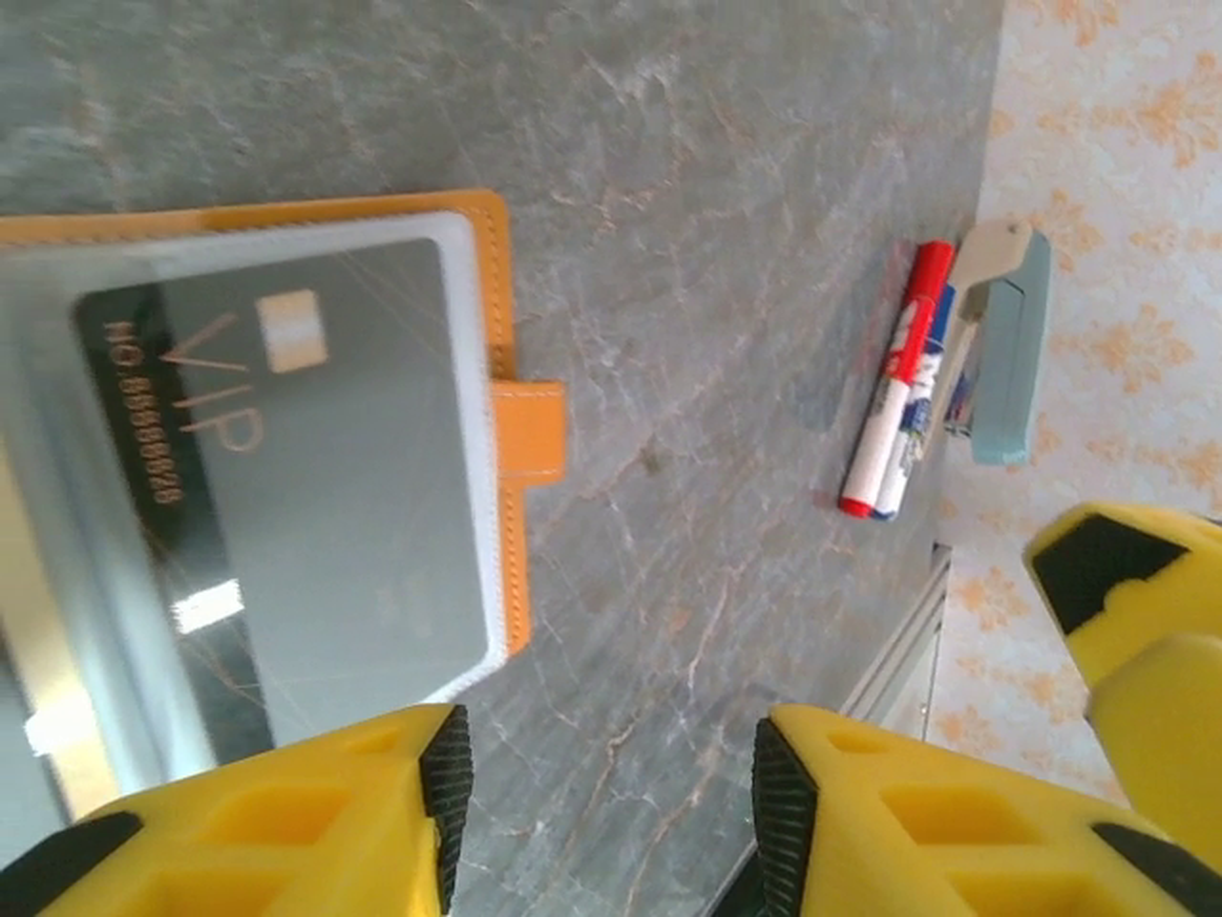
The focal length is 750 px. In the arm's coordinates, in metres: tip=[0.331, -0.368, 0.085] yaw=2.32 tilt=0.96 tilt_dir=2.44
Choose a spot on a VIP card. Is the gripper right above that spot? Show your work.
VIP card: at (289, 505)
Where the gripper would land: (331, 603)
Error right in the picture ~ -0.005 m
Error up in the picture ~ 0.020 m
Picture right, in the arm's axes = (cos(yaw), sin(yaw)) = (cos(2.32), sin(2.32)) = (-0.681, 0.732)
Picture up, in the arm's axes = (-sin(yaw), cos(yaw)) = (-0.732, -0.681)
Move = error right * picture right + error up * picture up = -0.005 * (-0.681, 0.732) + 0.020 * (-0.732, -0.681) = (-0.011, -0.017) m
Target = tip + move = (0.331, -0.368) + (-0.011, -0.017) = (0.320, -0.385) m
Distance to move = sqrt((-0.011)**2 + (-0.017)**2) = 0.02025 m
Lined up (within 0.02 m)? 0.02025 >= 0.02, so no
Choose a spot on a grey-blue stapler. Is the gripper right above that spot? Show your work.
Grey-blue stapler: at (1003, 344)
Where the gripper would land: (331, 603)
Error right in the picture ~ 0.386 m
Error up in the picture ~ -0.019 m (as if seen from straight overhead; perspective puts the point's pixel above the landing spot)
Picture right, in the arm's axes = (cos(yaw), sin(yaw)) = (cos(2.32), sin(2.32)) = (-0.681, 0.732)
Picture up, in the arm's axes = (-sin(yaw), cos(yaw)) = (-0.732, -0.681)
Move = error right * picture right + error up * picture up = 0.386 * (-0.681, 0.732) + (-0.019) * (-0.732, -0.681) = (-0.249, 0.295) m
Target = tip + move = (0.331, -0.368) + (-0.249, 0.295) = (0.082, -0.073) m
Distance to move = sqrt((-0.249)**2 + 0.295**2) = 0.386 m
Lined up (within 0.02 m)? 0.386 >= 0.02, so no
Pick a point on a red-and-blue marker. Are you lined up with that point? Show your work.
Red-and-blue marker: at (898, 405)
Where the gripper would land: (331, 603)
Error right in the picture ~ 0.303 m
Error up in the picture ~ -0.037 m (as if seen from straight overhead; perspective puts the point's pixel above the landing spot)
Picture right, in the arm's axes = (cos(yaw), sin(yaw)) = (cos(2.32), sin(2.32)) = (-0.681, 0.732)
Picture up, in the arm's axes = (-sin(yaw), cos(yaw)) = (-0.732, -0.681)
Move = error right * picture right + error up * picture up = 0.303 * (-0.681, 0.732) + (-0.037) * (-0.732, -0.681) = (-0.179, 0.247) m
Target = tip + move = (0.331, -0.368) + (-0.179, 0.247) = (0.152, -0.121) m
Distance to move = sqrt((-0.179)**2 + 0.247**2) = 0.305 m
Lined up (within 0.02 m)? 0.305 >= 0.02, so no
